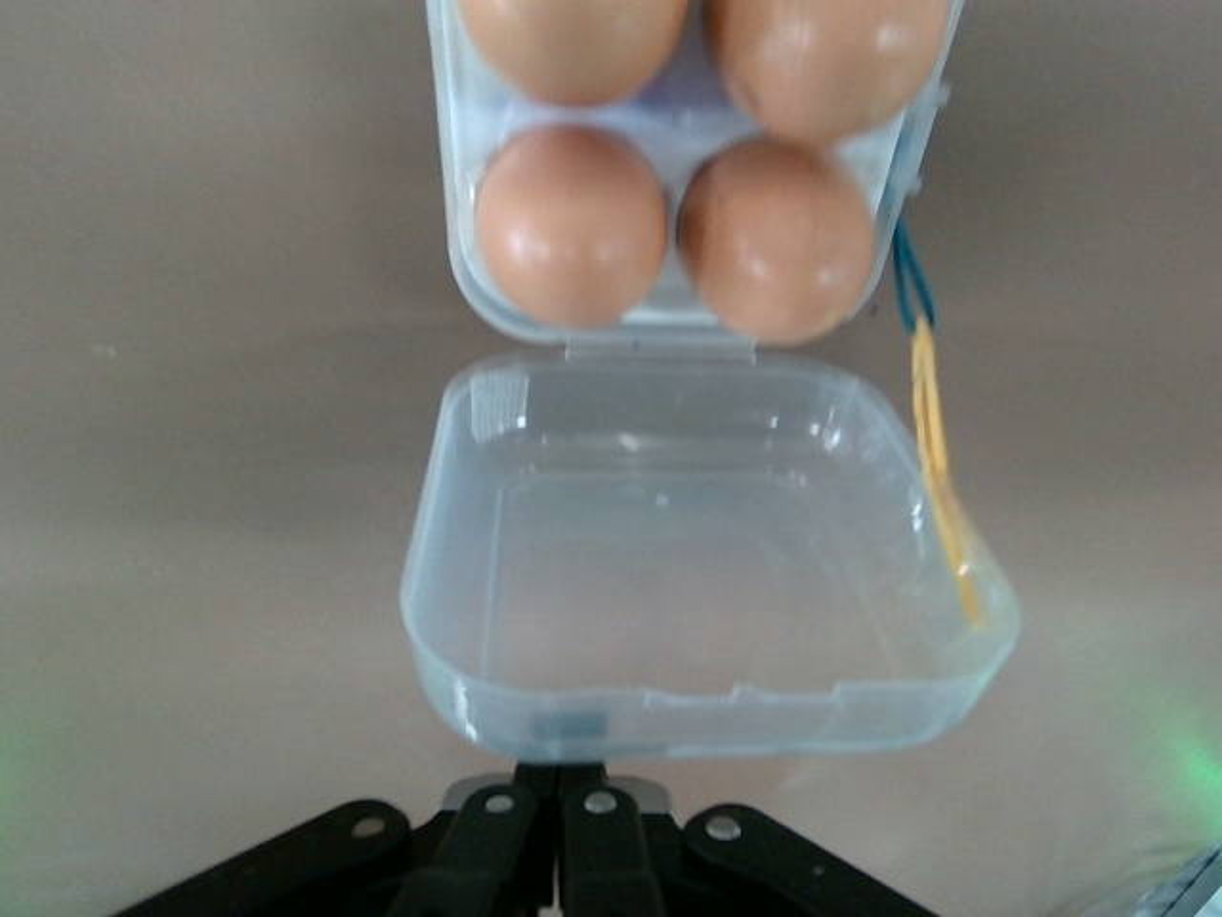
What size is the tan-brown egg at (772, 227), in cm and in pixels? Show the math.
True size ≈ 4.7 cm
Edges: (732, 147), (825, 333)
Apparent size = √((825 - 732)² + (333 - 147)²) = 208 px
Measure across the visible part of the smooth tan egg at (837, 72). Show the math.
True size ≈ 4.0 cm
Edges: (722, 72), (930, 72)
Apparent size = 930 - 722 = 208 px
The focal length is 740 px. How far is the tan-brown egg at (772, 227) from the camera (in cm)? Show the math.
Distance from the camera = focal length · true size / apparent size = 740 · 4.7 / 208 = 16.7 cm
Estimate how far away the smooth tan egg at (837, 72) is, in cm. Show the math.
Distance from the camera = focal length · true size / apparent size = 740 · 4.0 / 208 = 14.2 cm
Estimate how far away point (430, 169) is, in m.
0.194
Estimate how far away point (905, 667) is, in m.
0.218
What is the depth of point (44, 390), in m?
0.227
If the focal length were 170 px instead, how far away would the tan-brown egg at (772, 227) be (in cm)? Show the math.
Distance from the camera = focal length · true size / apparent size = 170 · 4.7 / 208 = 3.8 cm
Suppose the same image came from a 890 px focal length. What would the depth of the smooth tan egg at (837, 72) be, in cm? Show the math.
Distance from the camera = focal length · true size / apparent size = 890 · 4.0 / 208 = 17.1 cm
